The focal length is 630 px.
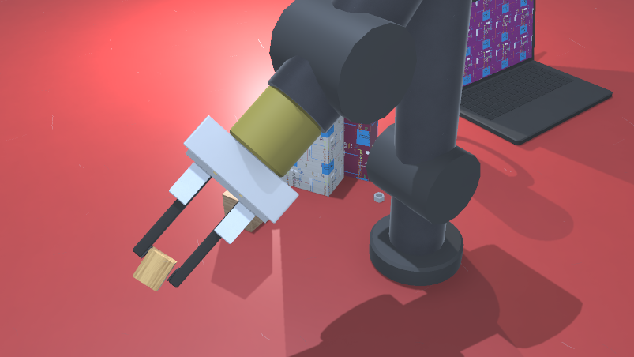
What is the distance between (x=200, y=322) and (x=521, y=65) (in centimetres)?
95.3

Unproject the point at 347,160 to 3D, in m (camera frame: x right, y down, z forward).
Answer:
(0.051, -0.031, 1.093)

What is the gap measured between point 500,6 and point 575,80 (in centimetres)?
22.9

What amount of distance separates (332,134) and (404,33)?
41.3cm

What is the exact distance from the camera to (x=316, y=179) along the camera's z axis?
1.058 m

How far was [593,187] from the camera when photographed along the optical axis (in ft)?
3.518

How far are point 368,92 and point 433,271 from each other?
0.351 metres

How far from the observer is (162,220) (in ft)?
2.075

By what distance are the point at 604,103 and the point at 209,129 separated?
97.6cm

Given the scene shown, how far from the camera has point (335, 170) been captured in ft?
3.483

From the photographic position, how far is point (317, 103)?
611mm

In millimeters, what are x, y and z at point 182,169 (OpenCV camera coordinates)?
(-242, -16, 1141)

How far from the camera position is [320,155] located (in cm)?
102.6

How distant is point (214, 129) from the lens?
2.037ft

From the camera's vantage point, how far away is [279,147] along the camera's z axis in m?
0.613

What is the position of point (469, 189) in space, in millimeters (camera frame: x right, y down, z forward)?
(202, 14, 845)

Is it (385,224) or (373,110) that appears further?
(385,224)

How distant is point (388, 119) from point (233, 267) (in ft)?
1.622

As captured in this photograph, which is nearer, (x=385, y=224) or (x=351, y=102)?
(x=351, y=102)

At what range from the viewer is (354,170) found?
3.606 ft
